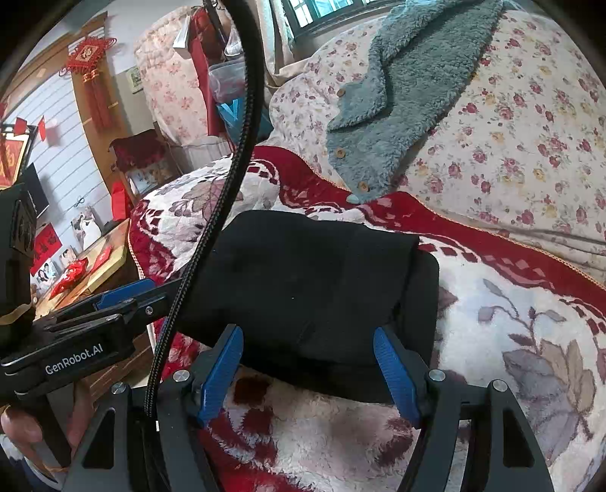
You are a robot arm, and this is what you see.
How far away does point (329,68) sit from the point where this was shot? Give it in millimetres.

~499 mm

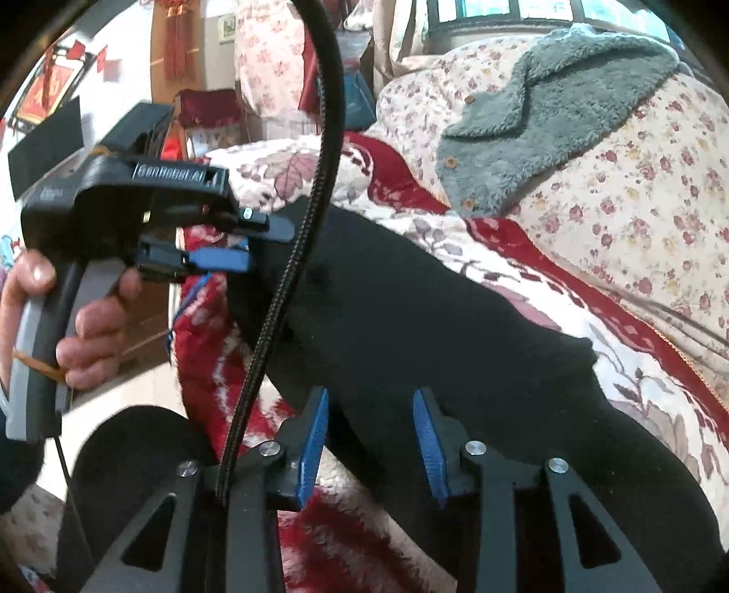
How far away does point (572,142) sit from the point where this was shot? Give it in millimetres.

~307 mm

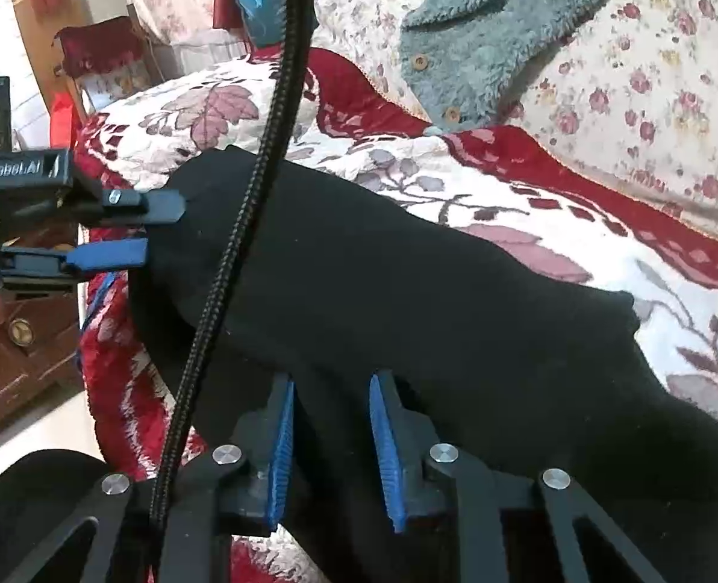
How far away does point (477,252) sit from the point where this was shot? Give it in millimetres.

~167 mm

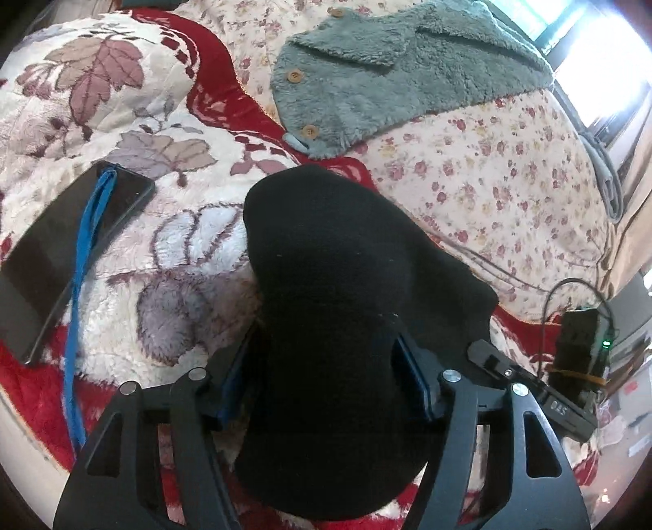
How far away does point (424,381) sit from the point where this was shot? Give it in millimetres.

~72 mm

